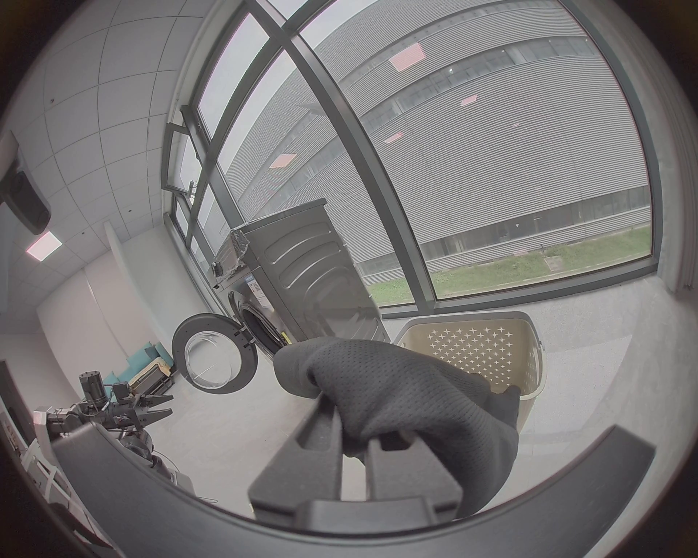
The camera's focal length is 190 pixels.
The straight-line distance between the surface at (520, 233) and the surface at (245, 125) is 200.0cm.
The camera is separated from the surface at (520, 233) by 69.3cm.
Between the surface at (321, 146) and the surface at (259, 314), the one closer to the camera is the surface at (259, 314).
